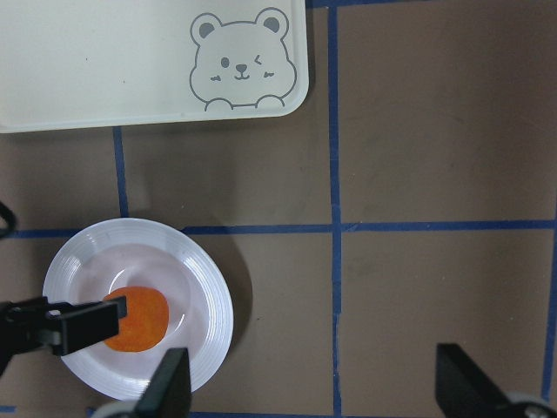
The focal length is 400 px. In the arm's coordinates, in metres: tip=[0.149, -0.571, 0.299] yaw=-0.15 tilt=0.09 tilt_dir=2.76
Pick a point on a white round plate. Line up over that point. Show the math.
White round plate: at (117, 252)
Going straight down, the gripper lands at: (314, 235)
Gap right in the picture ≈ -0.224 m
Gap up in the picture ≈ -0.016 m
Picture right, in the arm's axes = (cos(yaw), sin(yaw)) = (cos(-0.15), sin(-0.15)) = (0.989, -0.149)
Picture up, in the arm's axes = (-sin(yaw), cos(yaw)) = (0.149, 0.989)
Move = gap right * picture right + gap up * picture up = -0.224 * (0.989, -0.149) + (-0.016) * (0.149, 0.989) = (-0.224, 0.018) m
New position = tip + move = (0.149, -0.571) + (-0.224, 0.018) = (-0.075, -0.553) m
Length of the move = sqrt((-0.224)^2 + 0.018^2) = 0.225 m
Lined up before the move (within 0.02 m)? 0.225 >= 0.02, so no
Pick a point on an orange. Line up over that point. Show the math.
Orange: at (144, 326)
Going straight down, the gripper lands at: (314, 235)
Gap right in the picture ≈ -0.180 m
Gap up in the picture ≈ -0.088 m
Picture right, in the arm's axes = (cos(yaw), sin(yaw)) = (cos(-0.15), sin(-0.15)) = (0.989, -0.149)
Picture up, in the arm's axes = (-sin(yaw), cos(yaw)) = (0.149, 0.989)
Move = gap right * picture right + gap up * picture up = -0.180 * (0.989, -0.149) + (-0.088) * (0.149, 0.989) = (-0.191, -0.060) m
New position = tip + move = (0.149, -0.571) + (-0.191, -0.060) = (-0.042, -0.631) m
Length of the move = sqrt((-0.191)^2 + (-0.060)^2) = 0.200 m
Lined up before the move (within 0.02 m)? 0.200 >= 0.02, so no
